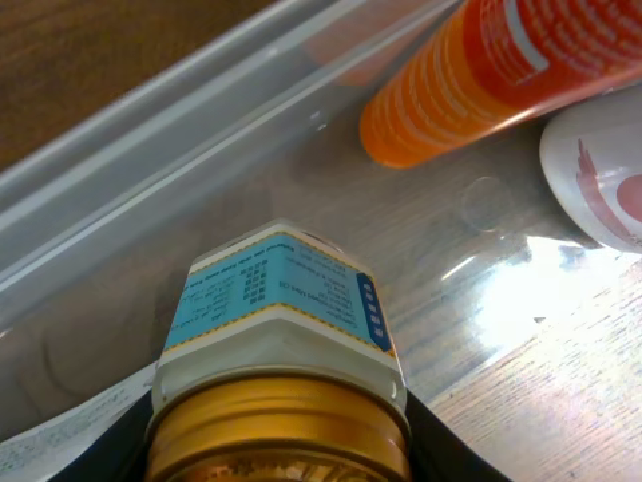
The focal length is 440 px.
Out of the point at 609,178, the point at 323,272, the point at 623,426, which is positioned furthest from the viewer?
the point at 623,426

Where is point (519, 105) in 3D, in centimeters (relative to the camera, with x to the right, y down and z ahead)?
(3.7, -2.5, 8.5)

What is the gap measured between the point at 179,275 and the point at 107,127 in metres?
0.056

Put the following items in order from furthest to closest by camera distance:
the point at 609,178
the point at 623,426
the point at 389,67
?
1. the point at 623,426
2. the point at 389,67
3. the point at 609,178

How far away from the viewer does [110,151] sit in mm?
142

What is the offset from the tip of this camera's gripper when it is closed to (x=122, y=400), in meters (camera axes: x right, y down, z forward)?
(-0.058, 0.021, 0.047)

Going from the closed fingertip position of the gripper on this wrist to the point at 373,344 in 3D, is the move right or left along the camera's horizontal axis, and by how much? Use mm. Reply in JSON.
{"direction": "right", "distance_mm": 18}

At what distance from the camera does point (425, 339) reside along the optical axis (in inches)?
6.67

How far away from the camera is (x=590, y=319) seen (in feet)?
0.605

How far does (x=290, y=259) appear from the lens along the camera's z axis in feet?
0.260

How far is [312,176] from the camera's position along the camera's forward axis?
0.512 ft

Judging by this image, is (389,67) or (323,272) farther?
(389,67)

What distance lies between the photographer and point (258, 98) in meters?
0.151

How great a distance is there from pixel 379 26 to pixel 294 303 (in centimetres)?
12.8

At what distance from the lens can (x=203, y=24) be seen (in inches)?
5.75

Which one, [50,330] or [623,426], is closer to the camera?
[50,330]

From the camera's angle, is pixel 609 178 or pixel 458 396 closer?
pixel 609 178

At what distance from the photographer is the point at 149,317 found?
0.483 ft

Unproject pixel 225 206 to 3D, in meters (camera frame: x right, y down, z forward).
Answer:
(-0.034, -0.012, 0.150)

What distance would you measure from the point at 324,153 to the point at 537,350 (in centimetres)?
11.6

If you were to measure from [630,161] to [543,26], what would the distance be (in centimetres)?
8.4

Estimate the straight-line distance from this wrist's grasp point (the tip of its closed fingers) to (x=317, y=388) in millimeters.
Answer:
41

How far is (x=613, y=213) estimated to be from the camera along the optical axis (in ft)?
0.477

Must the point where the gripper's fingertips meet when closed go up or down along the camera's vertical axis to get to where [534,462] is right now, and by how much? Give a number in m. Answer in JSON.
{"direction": "down", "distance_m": 0.056}

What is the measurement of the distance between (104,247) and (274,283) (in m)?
0.098

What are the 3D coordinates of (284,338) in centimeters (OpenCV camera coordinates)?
(-0.5, 1.4, 6.1)
